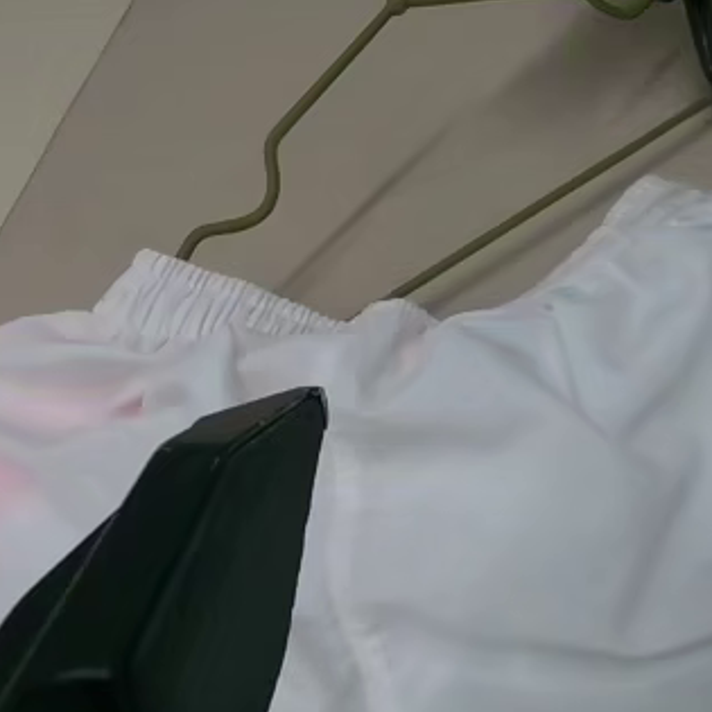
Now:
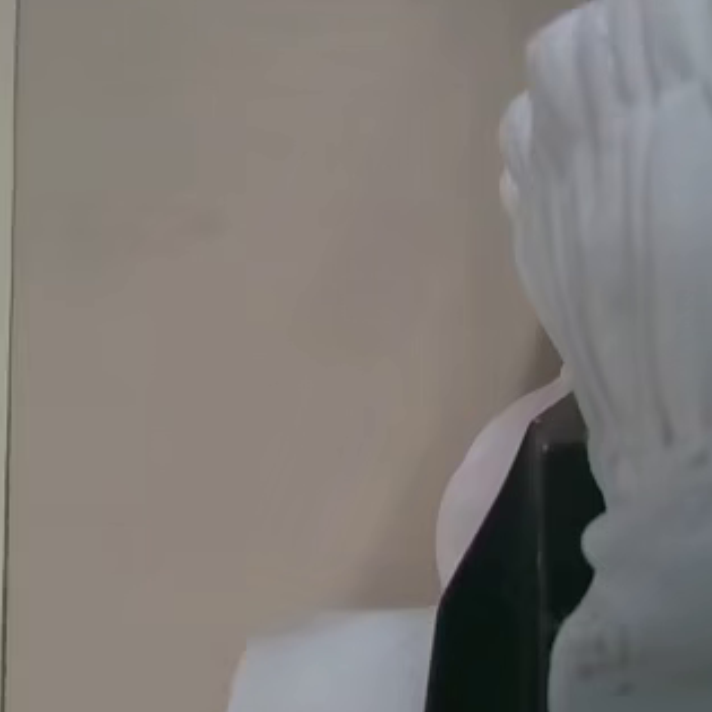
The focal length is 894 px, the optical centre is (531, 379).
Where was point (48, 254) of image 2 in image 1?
[27, 233]
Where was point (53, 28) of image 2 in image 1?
[119, 81]
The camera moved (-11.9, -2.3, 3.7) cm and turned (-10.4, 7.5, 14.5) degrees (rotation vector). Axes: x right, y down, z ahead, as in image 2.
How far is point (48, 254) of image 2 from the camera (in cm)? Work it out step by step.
Match in image 1: (27, 233)
Lens distortion: small
With the camera's turn undone = (27, 233) rotated by (10.4, -7.5, -14.5) degrees = (-208, 207)
Shift in x = -208 - 48 = -256 px
Pixels from centre = -208 - 531 = -739 px
Depth = (focal length * move right - pixels from centre * move ahead) / shift = (894 * (-11.9) - (-739) * 3.7) / (-256) = (-10638.6 - (-2734.3)) / (-256) = -7904.3 / (-256) = 30.9 cm
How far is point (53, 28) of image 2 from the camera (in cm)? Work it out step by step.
Match in image 1: (119, 81)
Lens distortion: too large to triangulate
Depth by eye: about 36.4 cm
